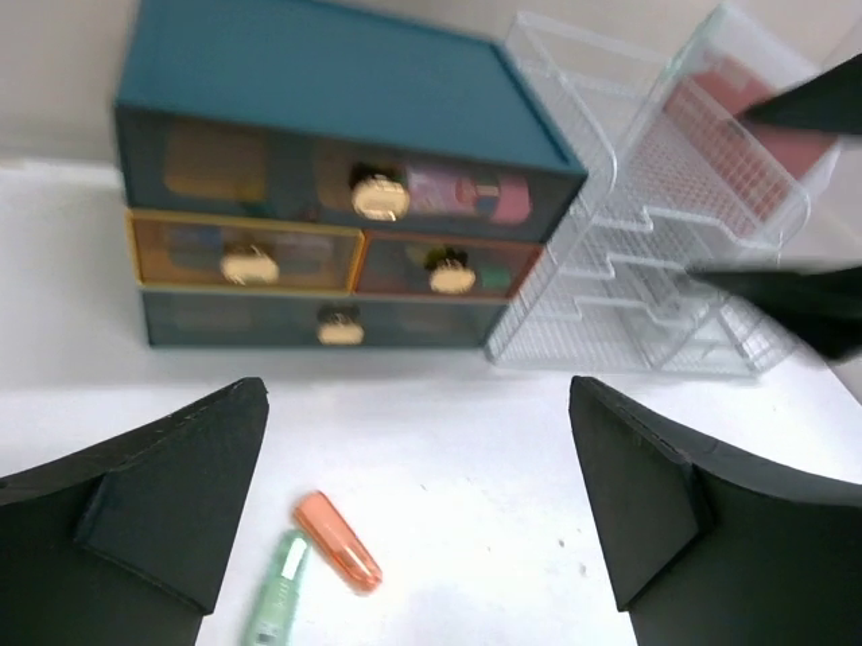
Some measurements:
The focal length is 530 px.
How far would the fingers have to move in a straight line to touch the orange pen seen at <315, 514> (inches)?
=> Right now, the orange pen seen at <315, 514> is 11.4 inches from the gripper tips.
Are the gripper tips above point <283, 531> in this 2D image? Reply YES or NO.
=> YES.
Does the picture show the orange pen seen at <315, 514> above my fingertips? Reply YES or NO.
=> NO.
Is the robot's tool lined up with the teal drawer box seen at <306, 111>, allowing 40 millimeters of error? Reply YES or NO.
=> NO
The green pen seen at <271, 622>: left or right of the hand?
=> From the hand's current position, the green pen seen at <271, 622> is to the left.
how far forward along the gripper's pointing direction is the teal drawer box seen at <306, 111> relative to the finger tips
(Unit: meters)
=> The axial distance from the jaws to the teal drawer box seen at <306, 111> is 0.249 meters.
